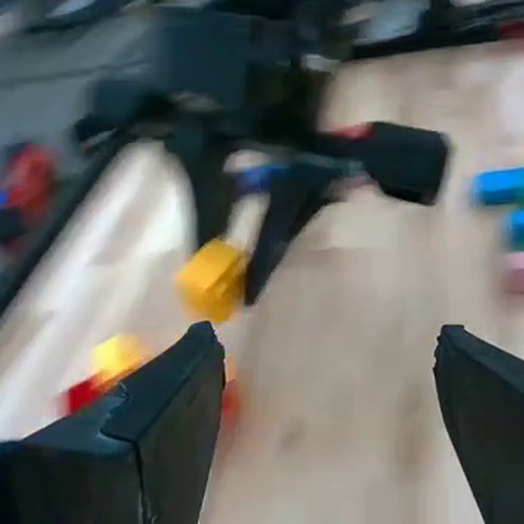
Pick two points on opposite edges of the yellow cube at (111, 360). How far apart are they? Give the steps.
Real span ~ 3.3 cm
Edge pixels: (94, 372), (139, 343)
Apparent span = sqrt((139 - 94)**2 + (372 - 343)**2) = 54 px
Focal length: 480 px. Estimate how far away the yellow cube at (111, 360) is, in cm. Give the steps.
Depth = focal length * real span / apparent span = 480 * 3.3 / 54 = 29.3 cm
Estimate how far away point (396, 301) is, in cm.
33.2
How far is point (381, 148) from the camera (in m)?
0.21
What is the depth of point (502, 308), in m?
0.31
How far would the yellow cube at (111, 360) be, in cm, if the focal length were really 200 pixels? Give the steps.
Depth = focal length * real span / apparent span = 200 * 3.3 / 54 = 12.2 cm
